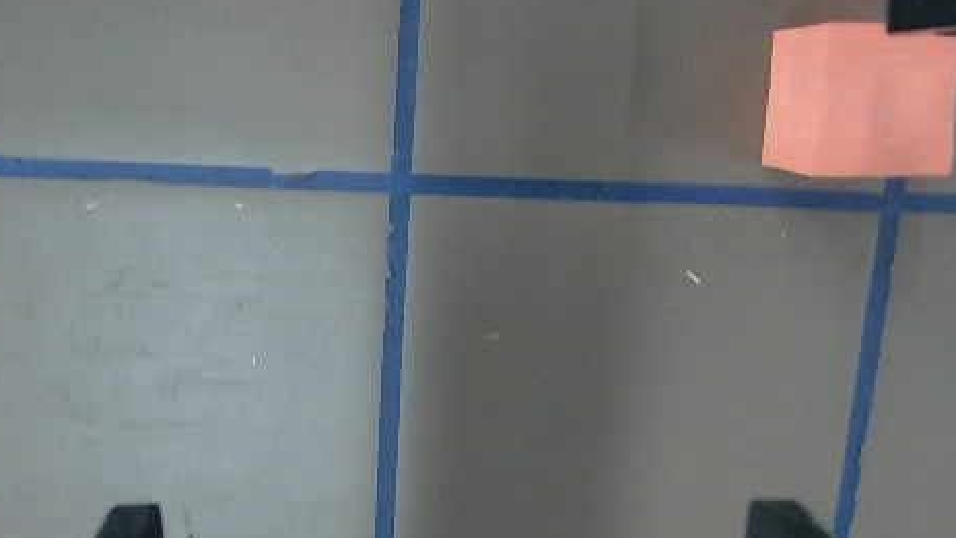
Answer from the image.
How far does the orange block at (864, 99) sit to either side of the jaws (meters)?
0.186 m right
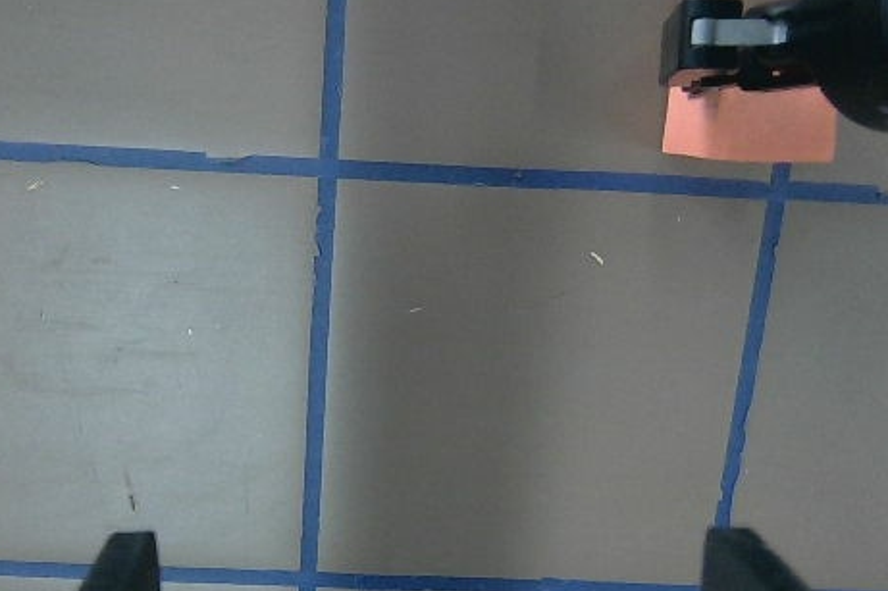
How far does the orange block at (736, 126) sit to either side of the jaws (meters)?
0.155 m right
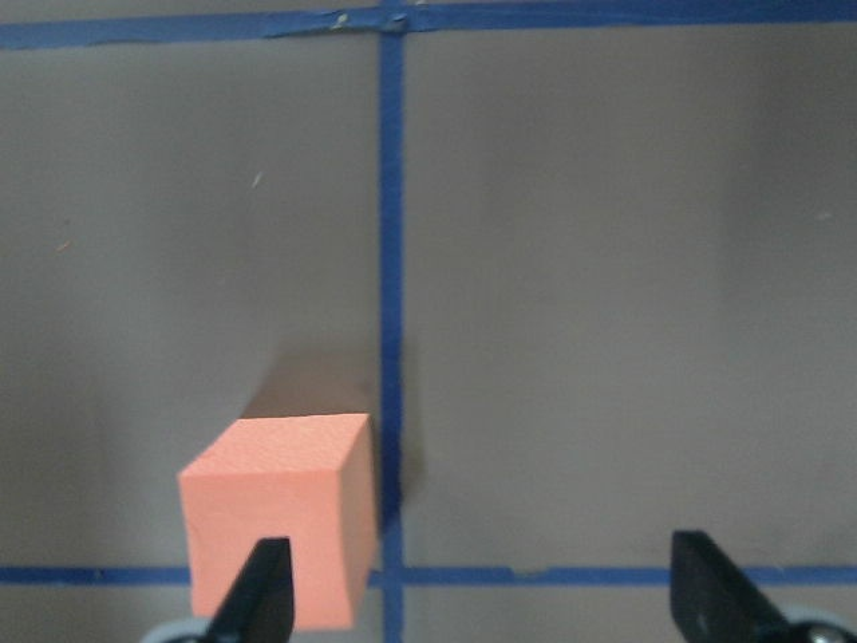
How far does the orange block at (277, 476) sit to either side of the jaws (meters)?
0.066 m left
